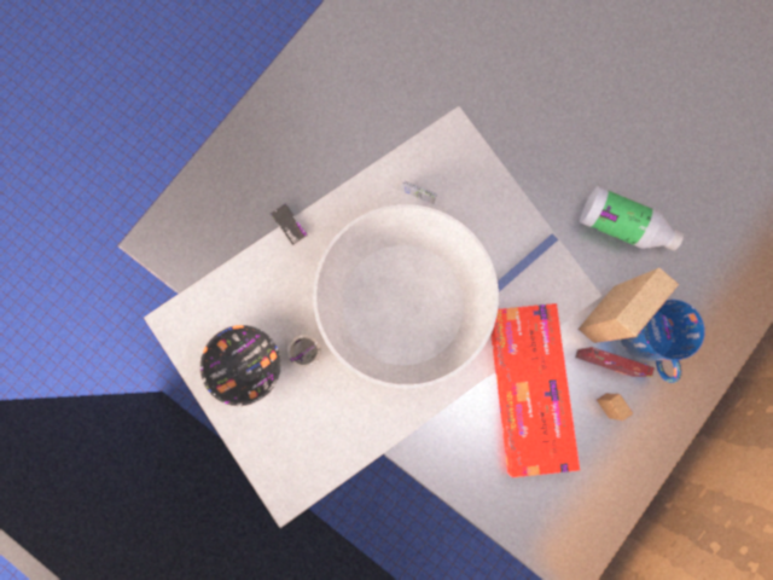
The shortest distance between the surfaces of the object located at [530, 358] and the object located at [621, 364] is 27 mm.
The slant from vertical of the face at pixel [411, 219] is 13°.
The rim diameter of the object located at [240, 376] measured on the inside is 110 mm.
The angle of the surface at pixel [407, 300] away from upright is 90°.
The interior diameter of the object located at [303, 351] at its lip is 41 mm.
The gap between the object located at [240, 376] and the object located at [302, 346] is 13 mm.
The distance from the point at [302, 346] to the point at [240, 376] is 103 mm.
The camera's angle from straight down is 8°.
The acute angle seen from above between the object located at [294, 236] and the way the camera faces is 36°.
